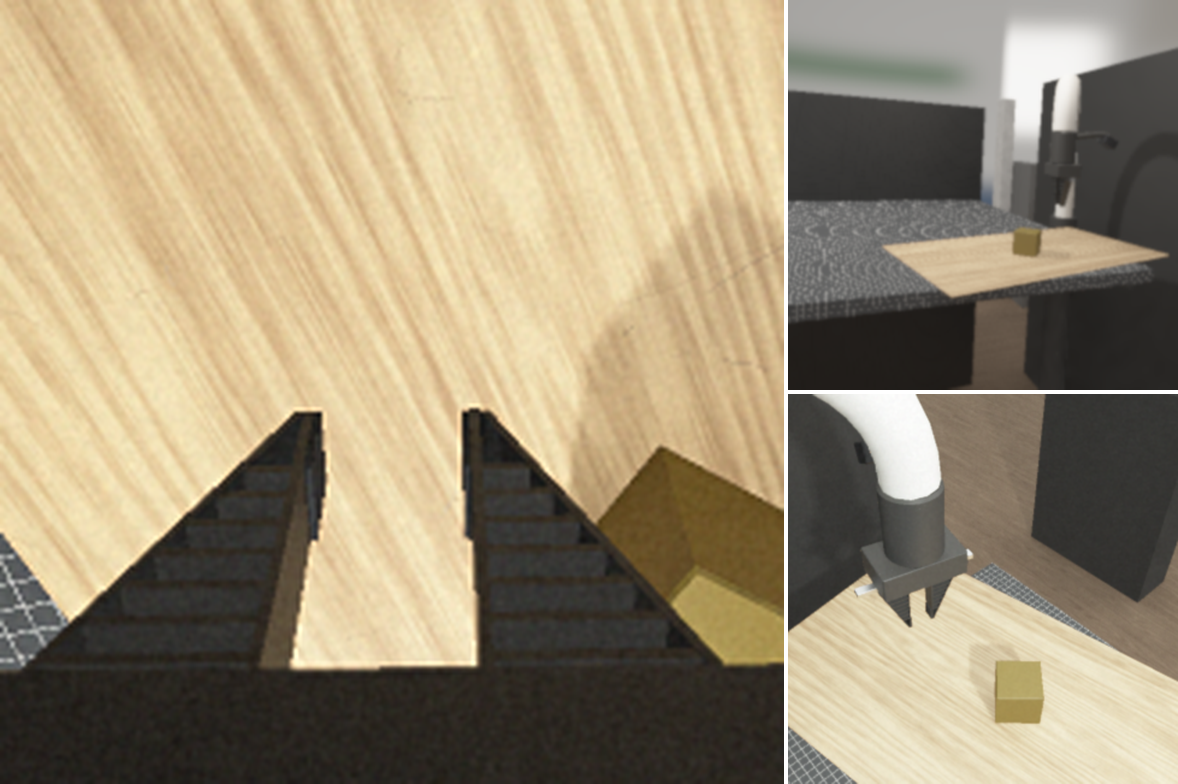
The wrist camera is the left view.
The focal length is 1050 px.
depth from camera for the cube @ (735, 567)

Estimated at 10.2 inches.

Tell me the distance between the spot at (291, 127) and the cube @ (735, 567).

Somewhere around 6.0 inches.

distance from camera to the spot at (274, 166)?

10.3 inches or so.

How far apart, point to point, are the spot at (692, 34) and the spot at (535, 227)?

Around 2.4 inches, point to point.

Depth ordering question: the spot at (535, 227) in front of the spot at (69, 559) relative to the camera?

Yep.

